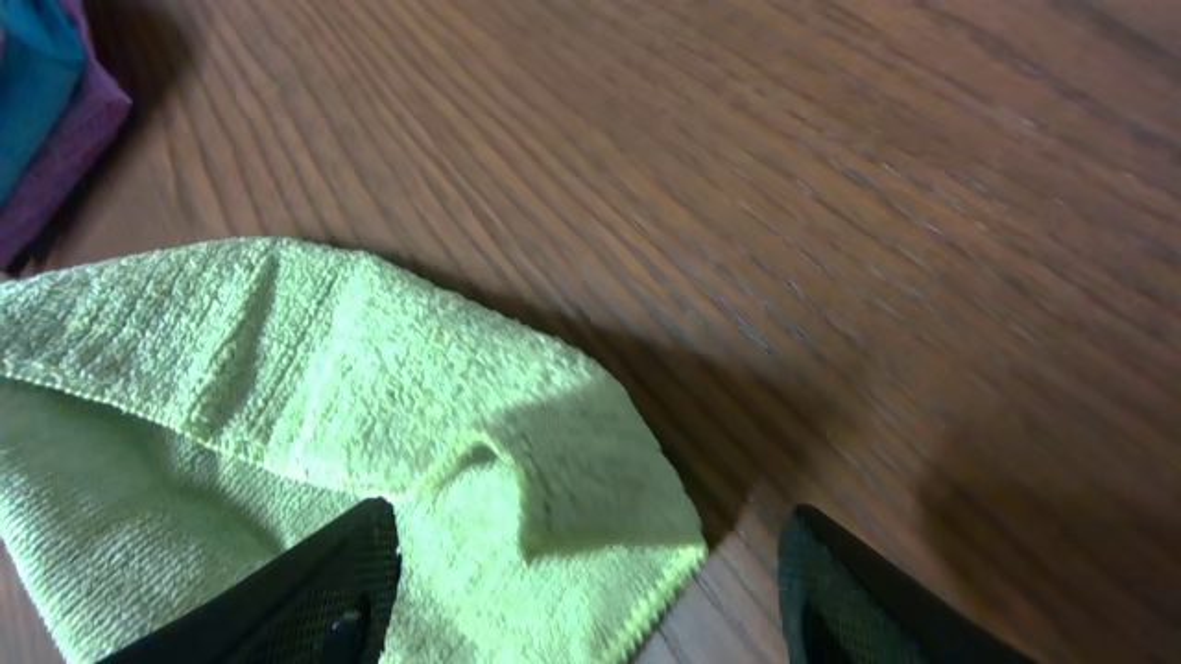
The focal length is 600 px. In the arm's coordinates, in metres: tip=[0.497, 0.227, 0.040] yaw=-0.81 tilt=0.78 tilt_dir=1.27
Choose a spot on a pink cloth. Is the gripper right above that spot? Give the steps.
Pink cloth: at (83, 131)
Spot straight below the gripper: (583, 549)
Error right in the image ≈ -0.282 m
Error up in the image ≈ 0.166 m
Image right, in the arm's axes = (cos(yaw), sin(yaw)) = (cos(-0.81), sin(-0.81)) = (0.689, -0.724)
Image up, in the arm's axes = (-sin(yaw), cos(yaw)) = (0.724, 0.689)
Move = error right × image right + error up × image up = -0.282 × (0.689, -0.724) + 0.166 × (0.724, 0.689) = (-0.074, 0.319) m
Target = tip + move = (0.497, 0.227) + (-0.074, 0.319) = (0.423, 0.546) m
Length of the move = √((-0.074)² + 0.319²) = 0.327 m
Lined up (within 0.02 m)? 0.327 ≥ 0.02, so no
